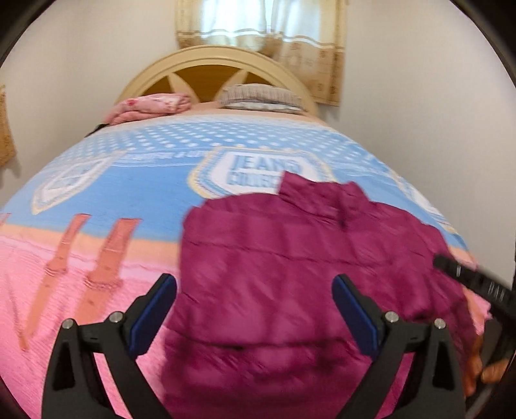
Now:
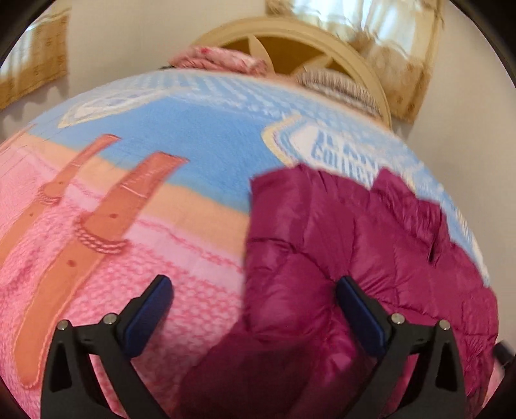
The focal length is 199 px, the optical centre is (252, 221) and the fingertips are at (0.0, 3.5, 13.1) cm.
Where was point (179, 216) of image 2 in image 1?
[145, 256]
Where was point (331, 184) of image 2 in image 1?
[235, 204]
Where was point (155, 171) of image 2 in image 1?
[123, 233]
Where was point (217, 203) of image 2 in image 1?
[166, 242]
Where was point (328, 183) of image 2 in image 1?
[232, 205]
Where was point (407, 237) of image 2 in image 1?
[317, 219]
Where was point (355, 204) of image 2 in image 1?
[257, 211]
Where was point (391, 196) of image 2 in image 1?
[289, 192]
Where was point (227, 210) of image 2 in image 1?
[172, 244]
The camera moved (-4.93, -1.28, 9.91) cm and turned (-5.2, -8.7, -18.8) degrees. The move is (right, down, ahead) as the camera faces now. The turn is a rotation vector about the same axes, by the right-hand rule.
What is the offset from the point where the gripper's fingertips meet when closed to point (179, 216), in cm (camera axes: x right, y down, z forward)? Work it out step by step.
In image 1: (145, 256)
Lens distortion: too large to triangulate
Estimated depth ~ 15.0 cm
Right of the camera ~ -5.8 cm
Down from the camera ~ -0.4 cm
From the fingertips = (right, down, depth) - fingertips = (-5.8, -0.4, 15.0) - (0.0, 3.5, 13.1) = (-5.8, -3.9, 1.9) cm
Between the fingers? no
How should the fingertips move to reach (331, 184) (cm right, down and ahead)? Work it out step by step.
In image 1: (235, 204)
Lens distortion: too large to triangulate
Estimated depth ~ 17.8 cm
Right of the camera ~ 7.6 cm
Down from the camera ~ -3.5 cm
From the fingertips = (right, down, depth) - fingertips = (7.6, -3.5, 17.8) - (0.0, 3.5, 13.1) = (7.6, -7.0, 4.7) cm
Between the fingers? no
